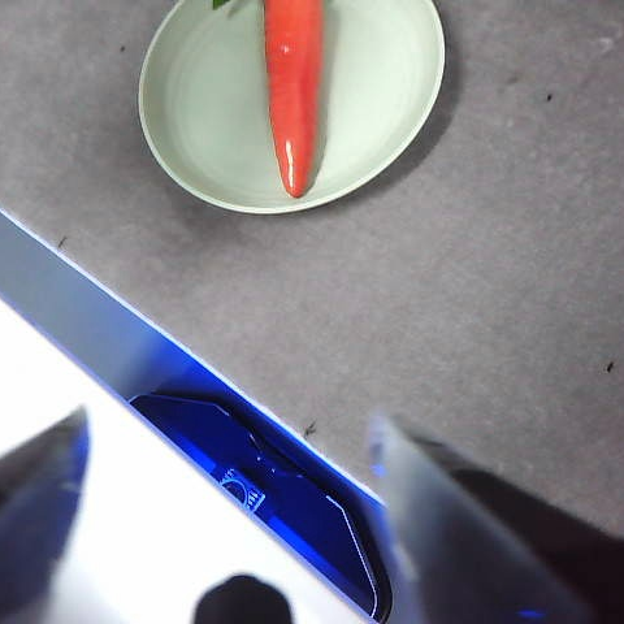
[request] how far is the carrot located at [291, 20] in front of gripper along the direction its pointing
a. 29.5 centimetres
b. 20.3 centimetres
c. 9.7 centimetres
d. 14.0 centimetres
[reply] a
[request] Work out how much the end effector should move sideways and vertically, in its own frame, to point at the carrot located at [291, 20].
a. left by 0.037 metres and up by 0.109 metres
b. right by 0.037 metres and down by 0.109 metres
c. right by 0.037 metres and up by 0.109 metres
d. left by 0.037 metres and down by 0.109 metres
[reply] c
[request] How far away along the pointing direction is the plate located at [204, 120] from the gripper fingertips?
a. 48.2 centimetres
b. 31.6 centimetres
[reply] b
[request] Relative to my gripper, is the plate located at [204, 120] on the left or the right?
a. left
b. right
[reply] a
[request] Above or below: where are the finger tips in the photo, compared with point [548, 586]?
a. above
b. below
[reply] a
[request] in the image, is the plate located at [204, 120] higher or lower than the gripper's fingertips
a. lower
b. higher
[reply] b
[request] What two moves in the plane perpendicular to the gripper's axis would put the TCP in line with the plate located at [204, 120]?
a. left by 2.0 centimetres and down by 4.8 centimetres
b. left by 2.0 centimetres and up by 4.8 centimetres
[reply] b
